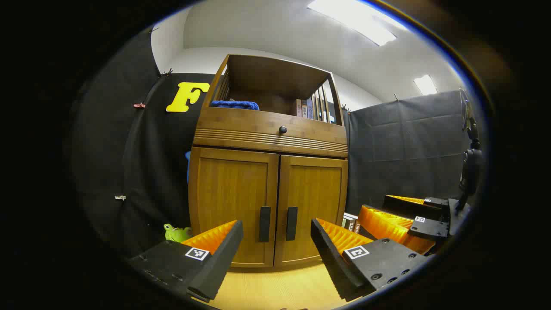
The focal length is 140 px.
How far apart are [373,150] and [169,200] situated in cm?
173.1

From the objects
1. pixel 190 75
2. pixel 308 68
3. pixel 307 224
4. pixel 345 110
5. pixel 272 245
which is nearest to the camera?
pixel 272 245

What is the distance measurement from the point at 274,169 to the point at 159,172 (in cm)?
78.3

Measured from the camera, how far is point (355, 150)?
4.069 ft

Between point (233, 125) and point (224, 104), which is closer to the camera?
point (233, 125)

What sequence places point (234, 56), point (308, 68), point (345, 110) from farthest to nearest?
1. point (345, 110)
2. point (308, 68)
3. point (234, 56)

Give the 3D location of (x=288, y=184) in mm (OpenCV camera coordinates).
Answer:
(46, 107, 450)

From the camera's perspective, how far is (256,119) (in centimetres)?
45.6

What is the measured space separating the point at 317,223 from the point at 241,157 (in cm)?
34.1

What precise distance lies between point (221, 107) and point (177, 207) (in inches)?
30.23

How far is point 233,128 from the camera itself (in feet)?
1.419

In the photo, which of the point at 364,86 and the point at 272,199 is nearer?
the point at 272,199

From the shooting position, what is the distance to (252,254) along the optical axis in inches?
15.36

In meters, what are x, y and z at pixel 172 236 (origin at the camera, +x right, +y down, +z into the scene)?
(-0.441, 0.392, 0.373)

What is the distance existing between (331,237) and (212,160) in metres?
0.400

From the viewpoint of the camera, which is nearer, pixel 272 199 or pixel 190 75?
pixel 272 199

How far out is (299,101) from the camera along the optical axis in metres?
0.796

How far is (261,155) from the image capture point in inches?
17.29

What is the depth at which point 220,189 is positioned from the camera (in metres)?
0.399

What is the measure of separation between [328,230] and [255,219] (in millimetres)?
361

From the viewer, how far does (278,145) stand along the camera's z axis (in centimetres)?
45.6

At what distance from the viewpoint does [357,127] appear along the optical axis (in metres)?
1.265

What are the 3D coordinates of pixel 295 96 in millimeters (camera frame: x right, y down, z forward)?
(150, -502, 910)
